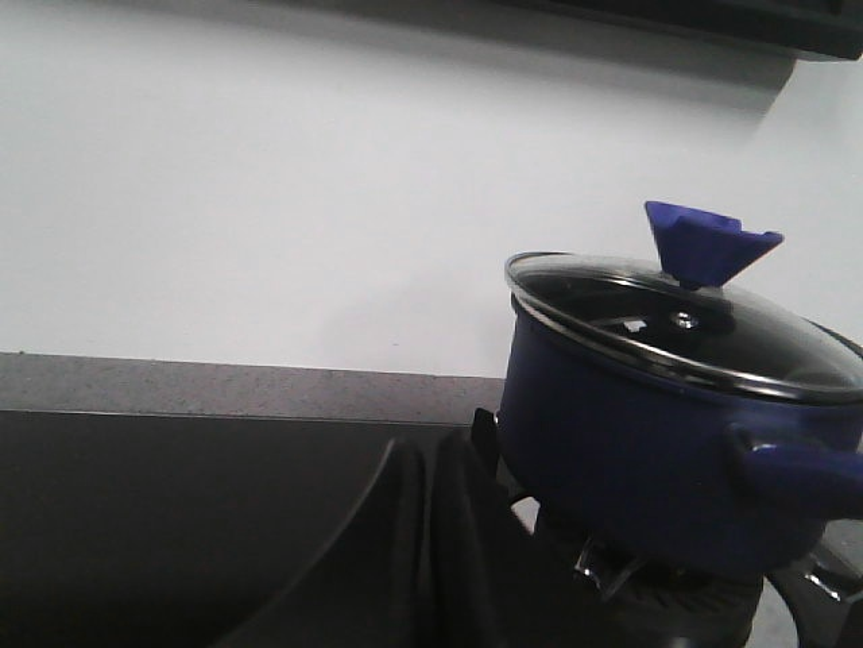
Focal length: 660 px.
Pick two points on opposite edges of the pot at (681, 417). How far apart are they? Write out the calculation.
Real size: about 15.8 cm
Opposite edges: (680, 207), (680, 567)
Size in pixels = 567 - 207 = 360 px
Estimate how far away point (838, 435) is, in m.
0.248
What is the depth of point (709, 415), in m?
0.243
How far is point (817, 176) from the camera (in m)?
0.589
